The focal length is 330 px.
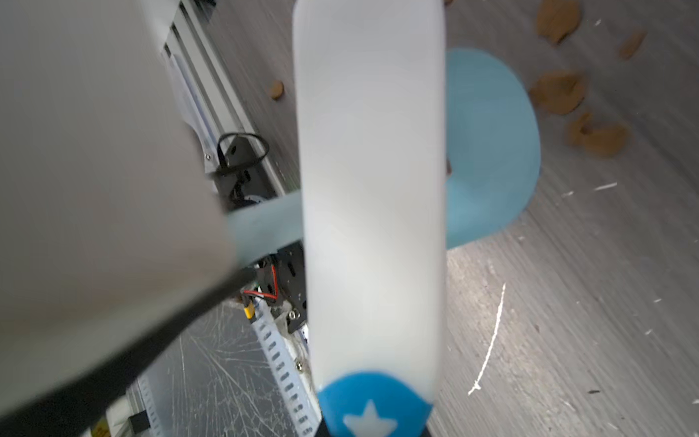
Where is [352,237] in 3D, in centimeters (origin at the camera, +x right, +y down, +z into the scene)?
(0.1, 0.4, 7.7)

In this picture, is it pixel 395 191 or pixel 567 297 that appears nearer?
pixel 395 191

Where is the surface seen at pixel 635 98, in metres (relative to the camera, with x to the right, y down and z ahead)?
(0.144, -0.056, 0.158)

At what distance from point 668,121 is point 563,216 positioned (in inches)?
2.38

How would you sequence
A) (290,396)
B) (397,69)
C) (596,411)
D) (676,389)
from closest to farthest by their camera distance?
(397,69) < (676,389) < (596,411) < (290,396)

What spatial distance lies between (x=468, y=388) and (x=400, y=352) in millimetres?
178

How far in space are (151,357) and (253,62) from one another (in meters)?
0.33

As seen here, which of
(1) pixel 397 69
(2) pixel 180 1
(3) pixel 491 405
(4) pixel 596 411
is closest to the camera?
(1) pixel 397 69

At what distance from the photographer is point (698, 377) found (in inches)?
5.59

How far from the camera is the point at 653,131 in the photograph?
15.4 cm

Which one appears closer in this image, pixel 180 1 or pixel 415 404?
pixel 415 404

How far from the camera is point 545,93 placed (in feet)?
0.60

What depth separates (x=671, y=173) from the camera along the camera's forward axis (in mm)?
149

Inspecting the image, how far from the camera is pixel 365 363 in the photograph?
0.08 m

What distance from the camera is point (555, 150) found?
0.18 metres

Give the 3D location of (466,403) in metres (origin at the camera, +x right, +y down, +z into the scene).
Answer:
(0.082, 0.120, 0.219)

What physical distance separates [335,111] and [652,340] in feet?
0.63

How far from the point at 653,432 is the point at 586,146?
0.14 meters

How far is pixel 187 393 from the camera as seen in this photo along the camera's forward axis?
488 millimetres

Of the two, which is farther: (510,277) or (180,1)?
(180,1)

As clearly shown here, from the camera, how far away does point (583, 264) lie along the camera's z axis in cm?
17.3

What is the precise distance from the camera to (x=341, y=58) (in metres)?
0.07

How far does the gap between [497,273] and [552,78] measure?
11.0 cm
